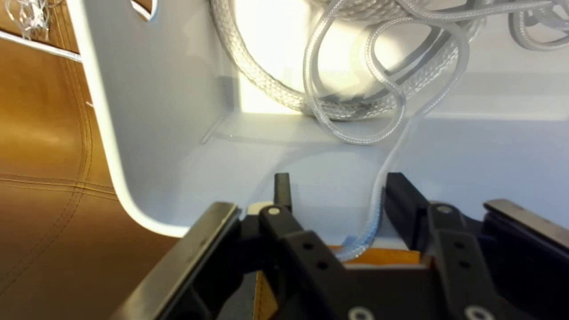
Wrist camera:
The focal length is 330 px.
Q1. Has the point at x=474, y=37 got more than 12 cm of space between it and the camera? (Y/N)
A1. Y.

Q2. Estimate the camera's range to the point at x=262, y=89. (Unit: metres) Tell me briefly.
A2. The camera is separated from the point at x=262, y=89 by 0.278 m.

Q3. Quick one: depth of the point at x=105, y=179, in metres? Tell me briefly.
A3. The depth of the point at x=105, y=179 is 0.363 m.

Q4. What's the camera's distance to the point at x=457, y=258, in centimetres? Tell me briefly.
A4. Seen from the camera, the point at x=457, y=258 lies at a depth of 8.7 cm.

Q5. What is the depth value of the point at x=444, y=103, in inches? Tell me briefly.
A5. The distance from the camera to the point at x=444, y=103 is 11.0 in.

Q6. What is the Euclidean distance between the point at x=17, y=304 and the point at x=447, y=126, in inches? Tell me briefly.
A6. The distance from the point at x=17, y=304 to the point at x=447, y=126 is 15.0 in.

